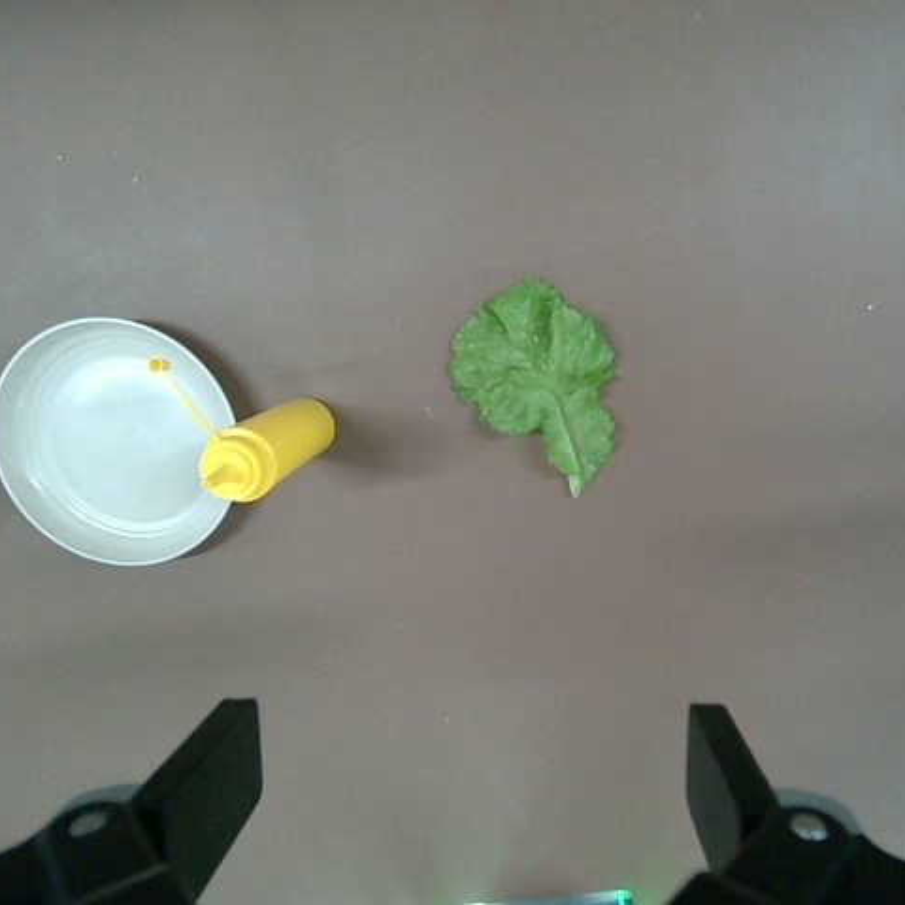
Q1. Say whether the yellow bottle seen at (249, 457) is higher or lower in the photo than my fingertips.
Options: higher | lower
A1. higher

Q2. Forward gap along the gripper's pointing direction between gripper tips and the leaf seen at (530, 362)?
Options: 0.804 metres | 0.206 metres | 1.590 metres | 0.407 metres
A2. 0.407 metres

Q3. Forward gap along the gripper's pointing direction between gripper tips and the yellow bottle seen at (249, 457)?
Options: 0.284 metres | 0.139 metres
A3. 0.284 metres

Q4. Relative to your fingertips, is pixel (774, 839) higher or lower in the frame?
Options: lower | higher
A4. lower

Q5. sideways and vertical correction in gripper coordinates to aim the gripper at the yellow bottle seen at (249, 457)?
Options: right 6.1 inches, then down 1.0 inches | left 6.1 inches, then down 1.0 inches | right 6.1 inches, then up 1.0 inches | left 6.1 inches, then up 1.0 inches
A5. left 6.1 inches, then up 1.0 inches

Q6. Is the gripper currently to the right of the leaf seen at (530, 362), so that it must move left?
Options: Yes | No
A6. No

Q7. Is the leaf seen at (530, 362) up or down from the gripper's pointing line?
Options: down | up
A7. up

